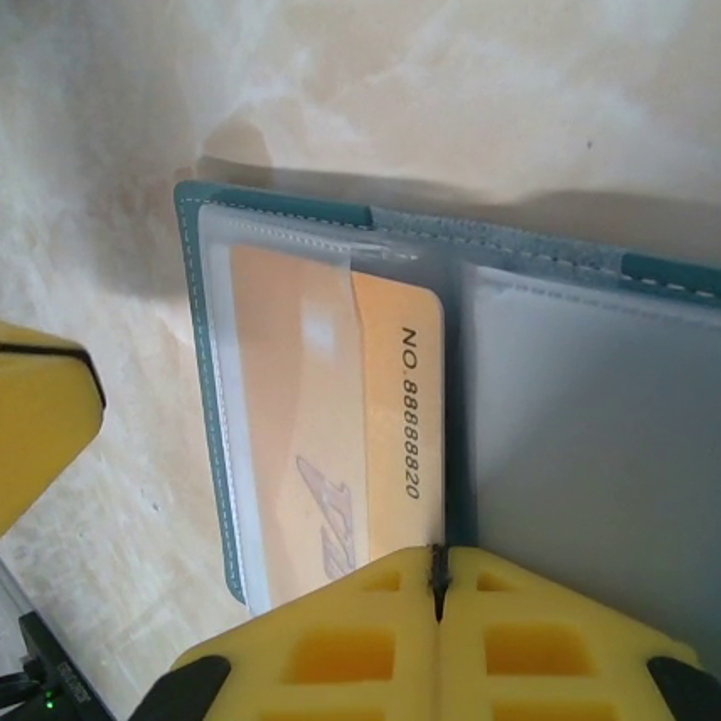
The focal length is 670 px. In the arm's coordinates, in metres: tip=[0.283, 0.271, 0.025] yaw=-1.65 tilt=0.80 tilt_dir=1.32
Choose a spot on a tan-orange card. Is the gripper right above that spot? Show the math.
Tan-orange card: at (401, 327)
Going straight down, the gripper lands at: (506, 541)
Error right in the picture ≈ -0.008 m
Error up in the picture ≈ 0.036 m
Picture right, in the arm's axes = (cos(yaw), sin(yaw)) = (cos(-1.65), sin(-1.65)) = (-0.079, -0.997)
Picture up, in the arm's axes = (-sin(yaw), cos(yaw)) = (0.997, -0.079)
Move = error right × picture right + error up × picture up = -0.008 × (-0.079, -0.997) + 0.036 × (0.997, -0.079) = (0.037, 0.005) m
New position = tip + move = (0.283, 0.271) + (0.037, 0.005) = (0.320, 0.276) m
Length of the move = √(0.037² + 0.005²) = 0.037 m
Lined up (within 0.02 m)? 0.037 ≥ 0.02, so no
